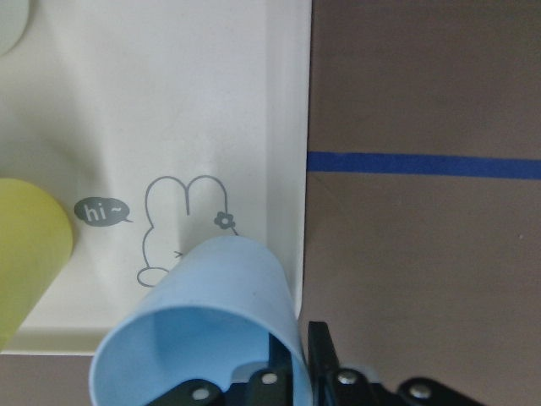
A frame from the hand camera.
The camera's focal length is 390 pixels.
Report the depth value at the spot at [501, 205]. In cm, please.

20.3

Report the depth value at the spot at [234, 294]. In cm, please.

14.4

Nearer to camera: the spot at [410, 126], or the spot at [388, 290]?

spot at [410, 126]

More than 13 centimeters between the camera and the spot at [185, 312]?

yes

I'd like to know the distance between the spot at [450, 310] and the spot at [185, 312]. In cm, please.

14.8

